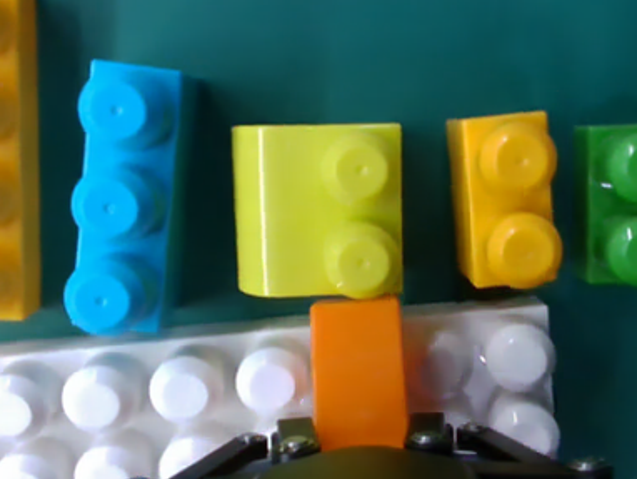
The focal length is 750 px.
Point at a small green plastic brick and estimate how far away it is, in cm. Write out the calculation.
Position in the image: (624, 154)
Edge pixels: (626, 126), (626, 284)
Span in pixels = 284 - 126 = 158 px
Actual span ≈ 6.2 cm
Depth = focal length × actual span / span in pixels = 750 × 6.2 / 158 = 29.4 cm
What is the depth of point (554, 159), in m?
0.264
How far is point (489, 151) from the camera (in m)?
0.262
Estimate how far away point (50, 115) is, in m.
0.304
